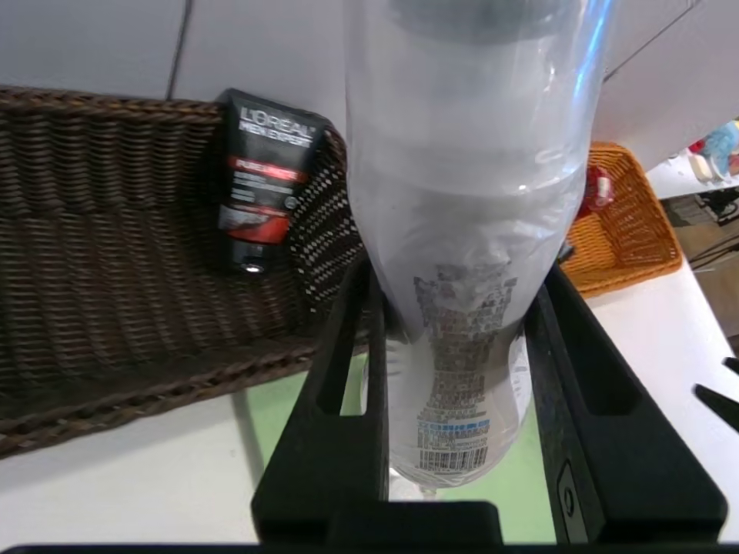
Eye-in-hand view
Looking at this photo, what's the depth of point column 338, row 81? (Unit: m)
0.380 m from the camera.
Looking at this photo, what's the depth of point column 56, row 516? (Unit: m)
0.324 m from the camera.
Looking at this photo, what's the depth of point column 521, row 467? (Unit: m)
0.483 m from the camera.
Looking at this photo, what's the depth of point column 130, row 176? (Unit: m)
0.380 m from the camera.
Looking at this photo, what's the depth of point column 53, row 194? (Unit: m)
0.368 m from the camera.
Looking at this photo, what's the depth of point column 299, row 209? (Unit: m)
0.435 m from the camera.
